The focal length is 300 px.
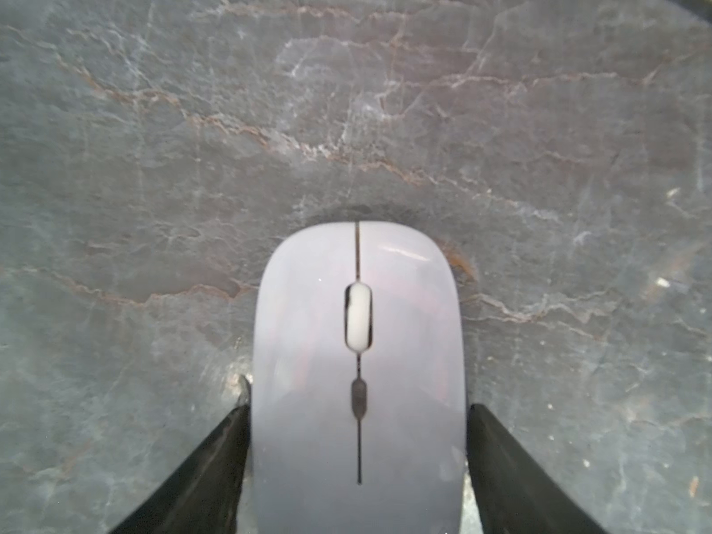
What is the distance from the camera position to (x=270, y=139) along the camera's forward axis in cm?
9.5

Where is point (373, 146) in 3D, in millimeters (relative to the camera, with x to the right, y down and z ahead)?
(6, -37, 96)

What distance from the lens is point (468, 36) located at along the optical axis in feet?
0.31

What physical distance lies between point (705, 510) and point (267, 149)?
0.604ft

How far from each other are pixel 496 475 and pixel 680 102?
0.12 meters

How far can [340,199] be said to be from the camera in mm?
96

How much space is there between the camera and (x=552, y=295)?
0.323ft

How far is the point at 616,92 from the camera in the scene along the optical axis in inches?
3.74

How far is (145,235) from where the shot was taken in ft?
0.32

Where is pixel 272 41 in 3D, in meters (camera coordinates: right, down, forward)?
(-0.027, -0.068, 0.094)

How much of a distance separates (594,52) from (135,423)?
7.39 inches

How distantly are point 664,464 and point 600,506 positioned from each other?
0.03 meters

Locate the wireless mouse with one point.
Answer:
(409,324)

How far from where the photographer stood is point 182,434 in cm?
10.0

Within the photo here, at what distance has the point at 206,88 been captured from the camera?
3.72 inches
